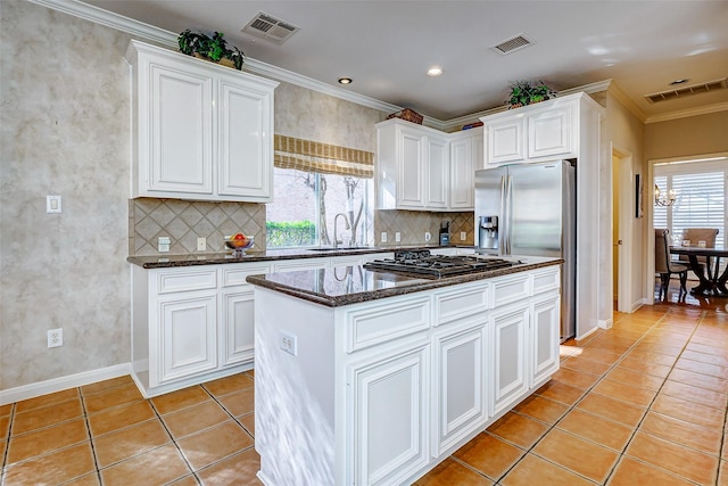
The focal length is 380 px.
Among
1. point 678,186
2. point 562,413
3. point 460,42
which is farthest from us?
point 678,186

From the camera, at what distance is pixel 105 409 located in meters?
2.34

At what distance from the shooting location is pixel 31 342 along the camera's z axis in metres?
2.50

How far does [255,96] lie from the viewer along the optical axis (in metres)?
3.15

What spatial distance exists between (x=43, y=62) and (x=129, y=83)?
1.61ft

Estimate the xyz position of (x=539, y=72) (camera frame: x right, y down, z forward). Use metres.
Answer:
(1.78, -1.73, 3.81)

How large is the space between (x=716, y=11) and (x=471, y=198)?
2.71 m

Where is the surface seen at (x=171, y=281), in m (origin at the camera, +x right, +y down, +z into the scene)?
(-1.29, 0.26, 2.52)

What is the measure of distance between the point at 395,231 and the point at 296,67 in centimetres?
227

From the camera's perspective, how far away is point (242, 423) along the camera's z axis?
2.18 metres

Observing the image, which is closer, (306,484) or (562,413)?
(306,484)

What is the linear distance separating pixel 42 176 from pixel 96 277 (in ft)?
2.46

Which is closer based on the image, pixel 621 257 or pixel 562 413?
pixel 562 413

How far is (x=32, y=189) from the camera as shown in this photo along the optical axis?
8.14 ft

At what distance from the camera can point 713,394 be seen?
8.30ft

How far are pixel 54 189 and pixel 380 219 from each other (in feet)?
10.4

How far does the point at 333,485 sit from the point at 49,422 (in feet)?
6.32

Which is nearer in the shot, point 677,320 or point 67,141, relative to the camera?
point 67,141

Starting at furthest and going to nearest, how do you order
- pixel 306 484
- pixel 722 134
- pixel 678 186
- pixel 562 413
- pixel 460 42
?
pixel 678 186
pixel 722 134
pixel 460 42
pixel 562 413
pixel 306 484

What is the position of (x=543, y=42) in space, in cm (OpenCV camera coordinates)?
(152, -170, 319)

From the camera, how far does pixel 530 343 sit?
235 centimetres

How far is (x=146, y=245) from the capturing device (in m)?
2.92

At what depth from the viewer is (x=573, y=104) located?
11.9 ft
